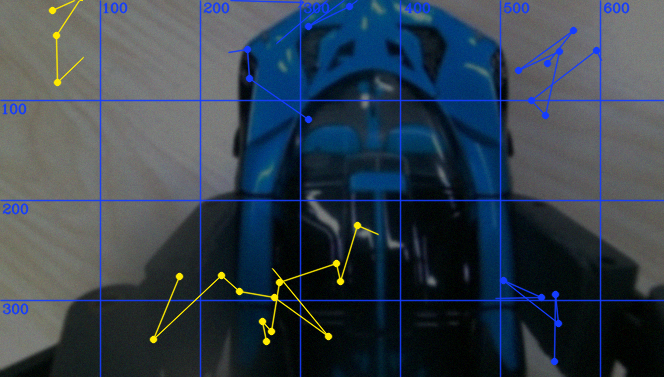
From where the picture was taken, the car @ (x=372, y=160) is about 8cm away.
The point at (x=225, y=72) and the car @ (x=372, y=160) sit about 9cm from each other.
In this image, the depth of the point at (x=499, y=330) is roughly 7cm.
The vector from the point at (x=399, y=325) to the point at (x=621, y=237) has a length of 9cm.
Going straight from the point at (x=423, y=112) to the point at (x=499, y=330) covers 5cm.
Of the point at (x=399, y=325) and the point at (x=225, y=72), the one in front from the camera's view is the point at (x=399, y=325).
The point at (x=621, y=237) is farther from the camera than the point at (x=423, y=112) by 4cm.
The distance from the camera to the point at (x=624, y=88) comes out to 14cm.
